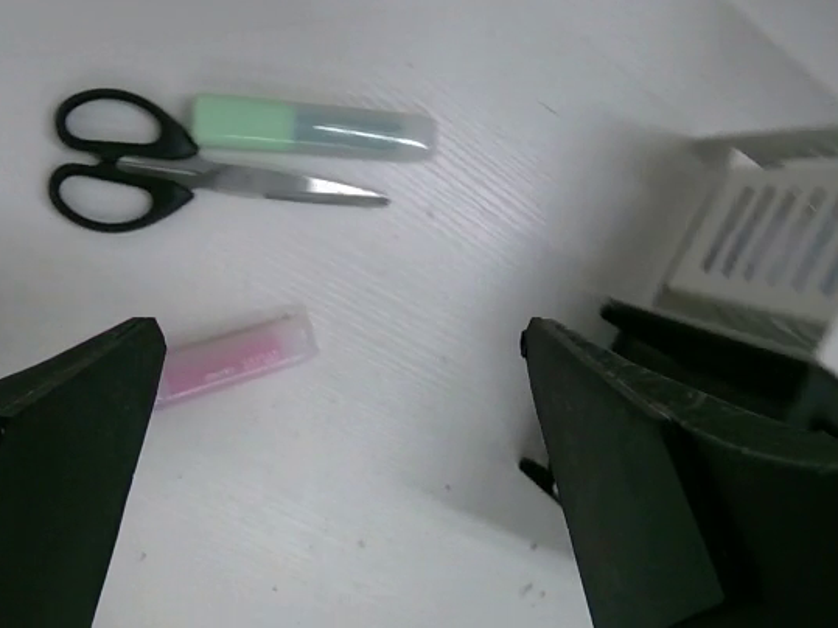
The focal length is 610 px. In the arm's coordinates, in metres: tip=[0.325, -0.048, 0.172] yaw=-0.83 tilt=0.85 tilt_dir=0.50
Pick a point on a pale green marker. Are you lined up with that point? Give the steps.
Pale green marker: at (246, 123)
Spot straight below the gripper: (273, 276)
Gap right in the image ≈ -0.013 m
Gap up in the image ≈ 0.072 m
Image right, in the arm's axes = (cos(yaw), sin(yaw)) = (cos(-0.83), sin(-0.83)) = (0.675, -0.738)
Image up, in the arm's axes = (-sin(yaw), cos(yaw)) = (0.738, 0.675)
Move = gap right × image right + gap up × image up = -0.013 × (0.675, -0.738) + 0.072 × (0.738, 0.675) = (0.044, 0.058) m
New position = tip + move = (0.325, -0.048) + (0.044, 0.058) = (0.369, 0.010) m
Length of the move = √(0.044² + 0.058²) = 0.073 m
Lined up (within 0.02 m)? 0.073 ≥ 0.02, so no
